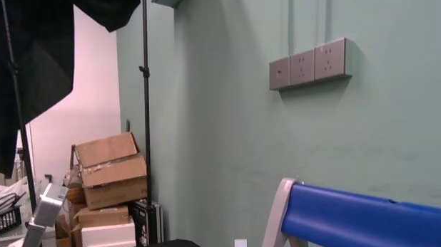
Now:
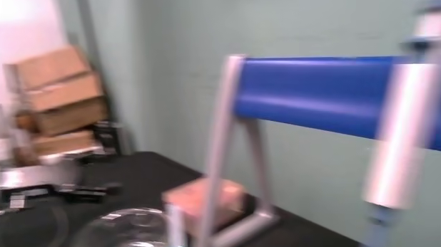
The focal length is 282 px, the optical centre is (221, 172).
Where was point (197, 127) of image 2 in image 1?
[233, 217]
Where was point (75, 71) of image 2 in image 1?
[126, 153]
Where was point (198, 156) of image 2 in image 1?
[231, 246]
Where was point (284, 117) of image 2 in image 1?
[336, 245]
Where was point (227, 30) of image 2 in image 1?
[269, 135]
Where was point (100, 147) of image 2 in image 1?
[133, 224]
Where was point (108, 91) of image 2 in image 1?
[151, 172]
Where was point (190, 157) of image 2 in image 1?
[223, 245]
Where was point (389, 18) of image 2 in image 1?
[426, 143]
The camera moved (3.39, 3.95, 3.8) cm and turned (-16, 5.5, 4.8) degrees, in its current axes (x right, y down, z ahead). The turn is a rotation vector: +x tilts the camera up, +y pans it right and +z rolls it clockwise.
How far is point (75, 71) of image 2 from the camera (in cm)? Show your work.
In image 1: (126, 153)
Lens distortion: small
Without the rotation = (126, 153) rotated by (16, -5.5, -4.8) degrees = (83, 78)
Parallax in x = 83 - 75 = 8 px, too small to triangulate
Depth by eye ~ 161.8 cm
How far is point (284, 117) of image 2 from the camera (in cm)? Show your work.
In image 1: (336, 245)
Lens distortion: small
Without the rotation = (336, 245) rotated by (16, -5.5, -4.8) degrees = (305, 156)
Parallax in y = 156 - 117 = 39 px
Pixels from centre = 156 - 172 = -16 px
Depth = (focal length * move down - pixels from centre * move ahead) / parallax = (282 * 3.95 - (-16) * 3.8) / 39 = (1113.9 - (-60.8)) / 39 = 1174.7 / 39 = 30.1 cm
